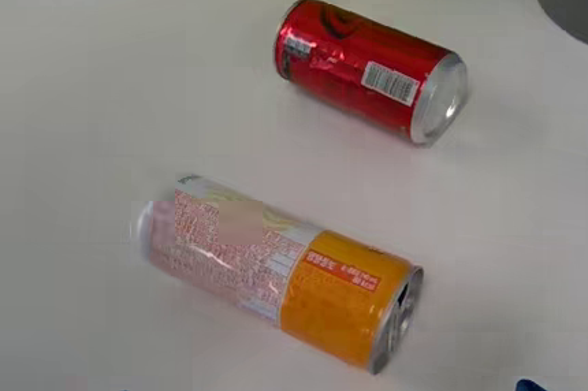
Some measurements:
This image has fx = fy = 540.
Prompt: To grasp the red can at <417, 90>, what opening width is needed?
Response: 5.0cm

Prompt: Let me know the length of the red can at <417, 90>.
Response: 11.3cm

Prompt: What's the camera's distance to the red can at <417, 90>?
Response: 27.4cm

